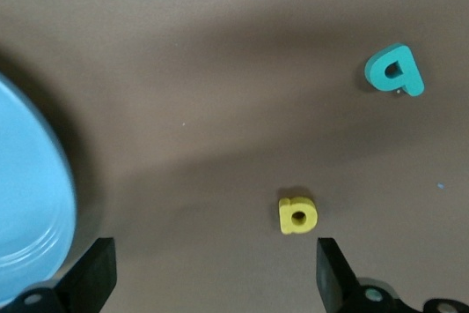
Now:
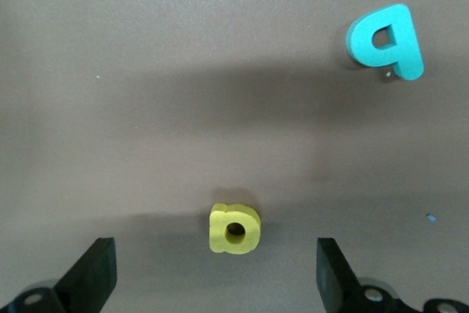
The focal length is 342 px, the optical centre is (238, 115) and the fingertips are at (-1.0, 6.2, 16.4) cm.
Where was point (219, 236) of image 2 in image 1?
[287, 222]
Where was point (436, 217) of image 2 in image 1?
[444, 184]
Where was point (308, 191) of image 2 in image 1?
[348, 181]
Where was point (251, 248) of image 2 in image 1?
[311, 226]
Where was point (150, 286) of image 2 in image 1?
[238, 263]
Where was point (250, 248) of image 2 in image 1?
[311, 226]
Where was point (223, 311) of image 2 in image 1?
[294, 273]
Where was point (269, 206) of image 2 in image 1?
[321, 195]
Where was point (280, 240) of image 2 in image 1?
[331, 217]
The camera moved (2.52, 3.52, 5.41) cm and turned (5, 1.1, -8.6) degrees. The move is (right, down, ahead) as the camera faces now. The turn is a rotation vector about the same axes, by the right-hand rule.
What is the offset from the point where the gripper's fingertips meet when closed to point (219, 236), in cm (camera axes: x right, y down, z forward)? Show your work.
In image 1: (287, 222)
Lens distortion: small
Without the rotation = (287, 222) rotated by (-5, -1.1, 8.6) degrees = (263, 261)
Shift in x = 263 - 219 = 44 px
Pixels from centre = 263 - 238 = 25 px
Depth = (focal length × move right - pixels from centre × move ahead) / shift = (342 × 2.52 - 25 × 5.41) / 44 = (861.84 - 135.25) / 44 = 726.59 / 44 = 16.5 cm
Right of the camera = (x - centre x) × depth / focal length = (219 - 238) × 16.5 / 342 = -0.9 cm
Down from the camera = (y - centre y) × depth / focal length = (236 - 115) × 16.5 / 342 = 5.8 cm
From the fingertips = (right, down, depth) - fingertips = (-0.9, 5.8, 16.5) - (-1.0, 6.2, 16.4) = (0.1, -0.4, 0.1) cm
Would the fingertips close on that exact spot? yes
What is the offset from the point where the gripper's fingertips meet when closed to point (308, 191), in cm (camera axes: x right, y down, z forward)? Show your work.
In image 1: (348, 181)
Lens distortion: small
Without the rotation = (348, 181) rotated by (-5, -1.1, 8.6) degrees = (330, 228)
Shift in y = 228 - 191 = 37 px
Pixels from centre = 228 - 115 = 113 px
Depth = (focal length × move down - pixels from centre × move ahead) / shift = (342 × 3.52 - 113 × 5.41) / 37 = (1203.84 - 611.33) / 37 = 592.51 / 37 = 16.0 cm
Right of the camera = (x - centre x) × depth / focal length = (308 - 238) × 16.0 / 342 = 3.3 cm
Down from the camera = (y - centre y) × depth / focal length = (191 - 115) × 16.0 / 342 = 3.6 cm
From the fingertips = (right, down, depth) - fingertips = (3.3, 3.6, 16.0) - (-1.0, 6.2, 16.4) = (4.3, -2.6, -0.4) cm
Would the fingertips close on that exact spot? no
